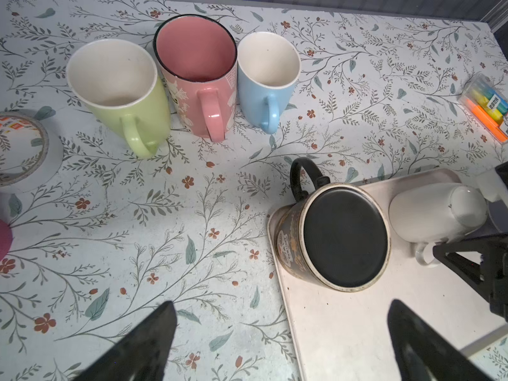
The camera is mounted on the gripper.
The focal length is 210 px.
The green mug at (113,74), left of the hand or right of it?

left

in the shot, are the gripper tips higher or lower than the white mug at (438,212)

lower

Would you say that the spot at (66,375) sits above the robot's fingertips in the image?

no

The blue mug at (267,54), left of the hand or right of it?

left

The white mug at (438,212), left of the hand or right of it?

right

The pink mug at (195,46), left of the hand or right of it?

left

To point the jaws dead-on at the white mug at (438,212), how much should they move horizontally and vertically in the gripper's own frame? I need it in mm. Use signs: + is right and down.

210, 61

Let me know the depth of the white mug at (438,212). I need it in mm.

281

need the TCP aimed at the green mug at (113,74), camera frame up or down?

up

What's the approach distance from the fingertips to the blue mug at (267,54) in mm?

292

